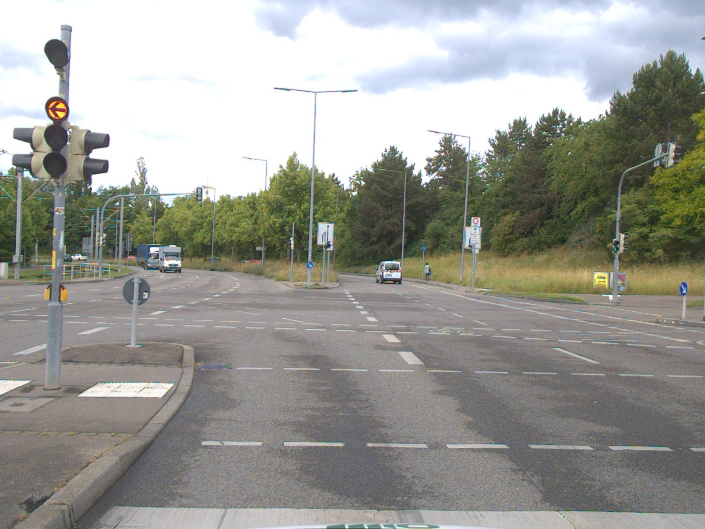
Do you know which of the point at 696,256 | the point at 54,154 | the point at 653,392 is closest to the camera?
the point at 54,154

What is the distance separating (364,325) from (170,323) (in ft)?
15.3

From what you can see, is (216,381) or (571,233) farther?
(571,233)

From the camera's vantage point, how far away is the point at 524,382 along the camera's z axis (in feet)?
30.8

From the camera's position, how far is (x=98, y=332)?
1447 cm

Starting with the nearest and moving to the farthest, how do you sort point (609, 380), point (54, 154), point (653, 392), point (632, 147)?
point (54, 154) < point (653, 392) < point (609, 380) < point (632, 147)

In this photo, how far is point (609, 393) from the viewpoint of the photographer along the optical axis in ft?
28.9

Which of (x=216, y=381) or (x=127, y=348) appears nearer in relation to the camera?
(x=216, y=381)

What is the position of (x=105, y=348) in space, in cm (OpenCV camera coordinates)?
(-375, 122, 1078)

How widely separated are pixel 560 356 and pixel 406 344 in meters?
2.85

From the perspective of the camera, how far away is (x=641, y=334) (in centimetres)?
1656

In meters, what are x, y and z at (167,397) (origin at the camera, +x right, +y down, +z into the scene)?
(-2.00, 1.37, 7.67)

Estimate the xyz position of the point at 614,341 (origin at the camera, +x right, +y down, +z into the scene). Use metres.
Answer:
(5.36, 1.51, 14.64)

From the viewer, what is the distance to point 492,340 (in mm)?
14602

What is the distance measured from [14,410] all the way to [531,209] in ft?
225

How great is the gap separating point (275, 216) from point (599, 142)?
99.3ft

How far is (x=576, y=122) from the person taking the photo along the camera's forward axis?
69833mm

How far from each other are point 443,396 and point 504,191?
70288mm

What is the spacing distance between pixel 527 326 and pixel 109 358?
37.1 feet

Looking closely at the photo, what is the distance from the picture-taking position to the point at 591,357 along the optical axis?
1188 centimetres

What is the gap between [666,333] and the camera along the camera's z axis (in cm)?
1711

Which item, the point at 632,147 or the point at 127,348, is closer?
the point at 127,348

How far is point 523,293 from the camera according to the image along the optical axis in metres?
36.7
